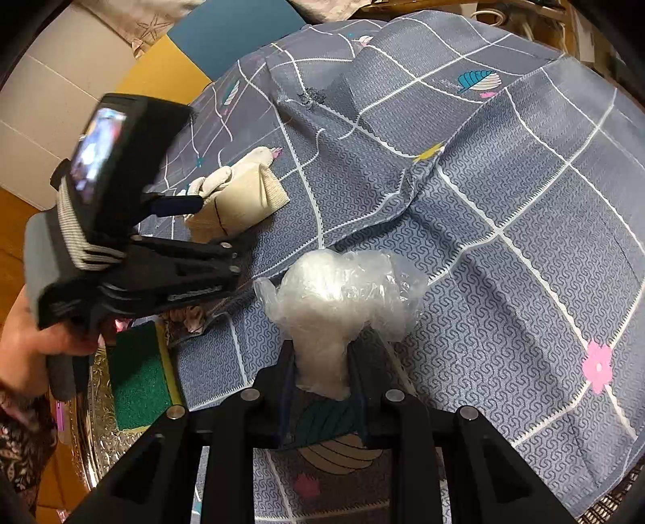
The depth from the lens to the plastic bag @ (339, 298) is 11.6 cm.
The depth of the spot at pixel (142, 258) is 10.4 cm.
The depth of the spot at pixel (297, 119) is 23.4 cm.
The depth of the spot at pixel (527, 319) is 9.6 cm.
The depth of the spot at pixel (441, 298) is 12.5 cm.
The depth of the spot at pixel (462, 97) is 16.1 cm.
